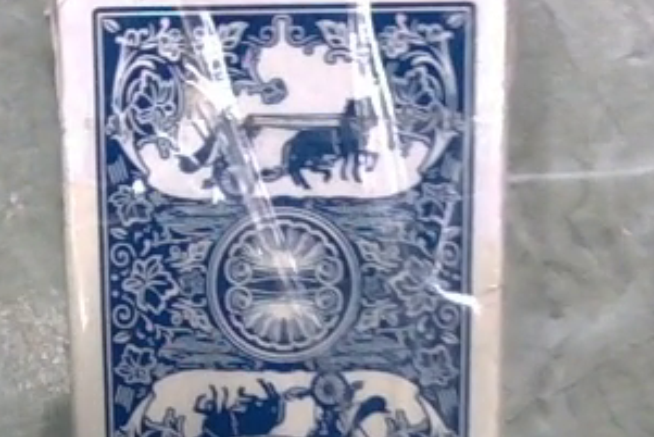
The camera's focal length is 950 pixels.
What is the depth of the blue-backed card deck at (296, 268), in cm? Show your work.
Physical size ≈ 6.4 cm
Opposite edges: (70, 268), (500, 268)
Size in pixels = 500 - 70 = 430 px
Distance from the camera = focal length * physical size / size in pixels = 950 * 6.4 / 430 = 14.1 cm
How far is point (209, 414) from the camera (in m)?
0.14
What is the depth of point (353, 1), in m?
0.13
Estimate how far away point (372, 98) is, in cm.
13.5
